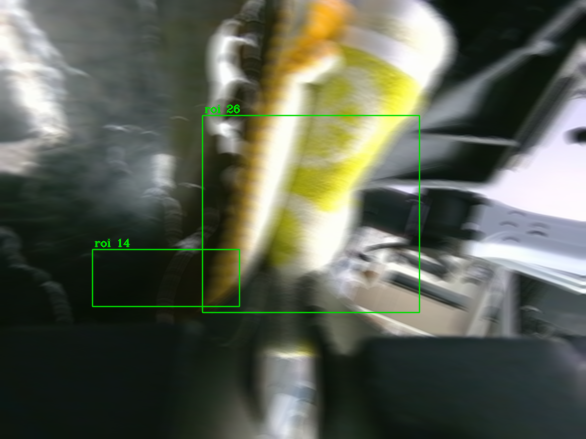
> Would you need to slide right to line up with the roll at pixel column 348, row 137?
Yes.
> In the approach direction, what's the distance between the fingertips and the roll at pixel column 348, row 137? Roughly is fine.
1 centimetre.
